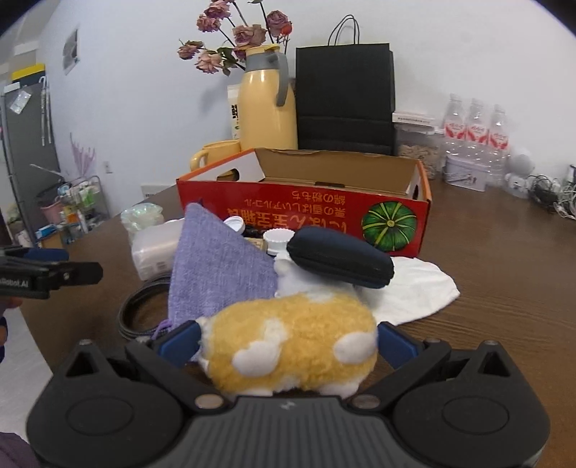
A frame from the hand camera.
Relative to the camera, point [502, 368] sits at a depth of 2.4 inches.
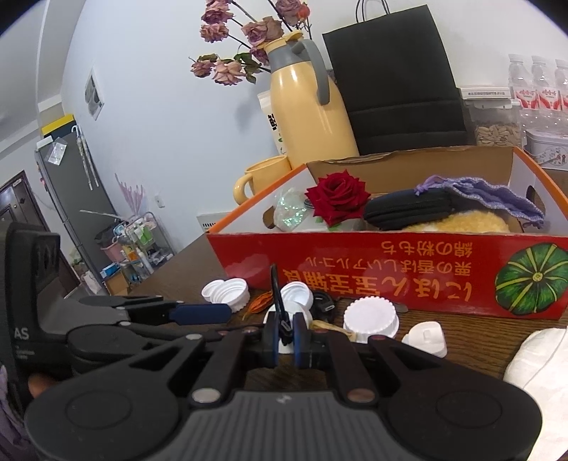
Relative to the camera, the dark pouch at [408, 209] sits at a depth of 7.0 inches.
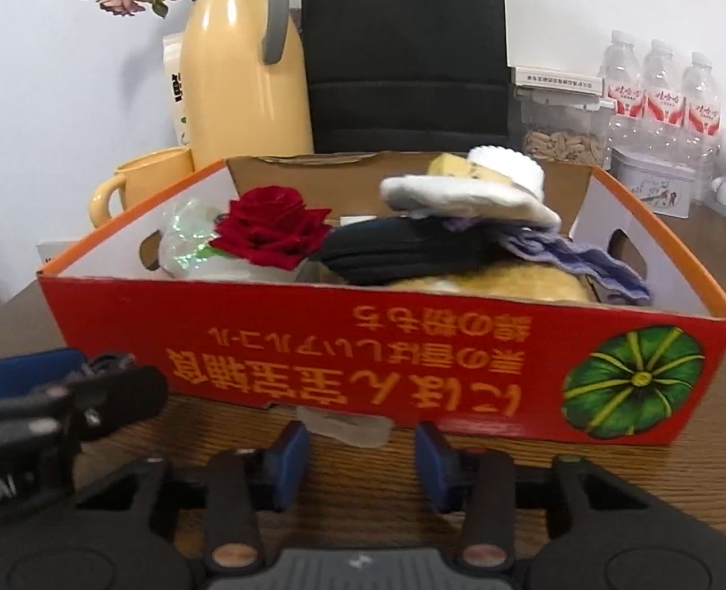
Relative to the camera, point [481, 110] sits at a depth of 17.9 inches.
